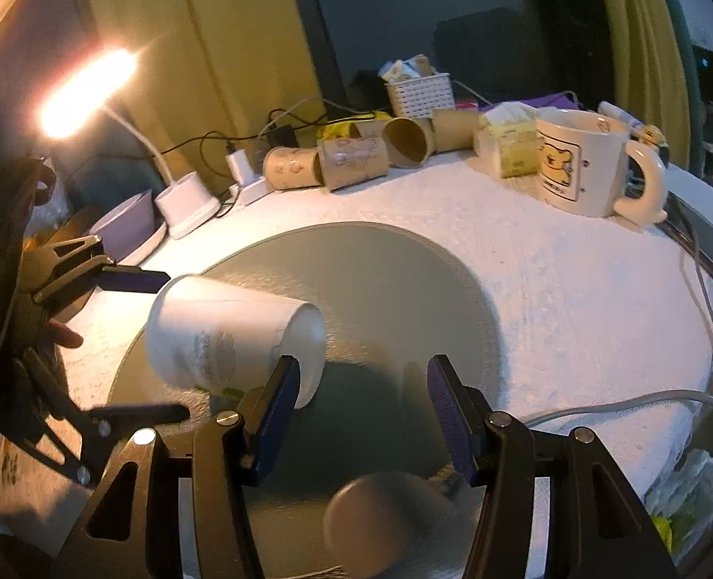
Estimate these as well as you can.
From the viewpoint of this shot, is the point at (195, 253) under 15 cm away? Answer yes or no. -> no
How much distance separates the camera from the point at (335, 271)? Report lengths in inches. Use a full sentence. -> Along the camera's viewing axis, the point at (335, 271) is 9.3 in out.
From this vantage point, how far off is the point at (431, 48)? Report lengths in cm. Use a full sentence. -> Looking through the camera, the point at (431, 48) is about 56.8 cm away.
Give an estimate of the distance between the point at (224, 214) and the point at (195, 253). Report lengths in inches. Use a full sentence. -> Measured point to point, the point at (224, 214) and the point at (195, 253) are 4.0 in apart.
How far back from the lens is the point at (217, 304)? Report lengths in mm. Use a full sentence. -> The distance from the camera to the point at (217, 304) is 130 mm.
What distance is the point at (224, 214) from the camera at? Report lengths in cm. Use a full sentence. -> The distance between the lens and the point at (224, 214) is 43.3 cm.
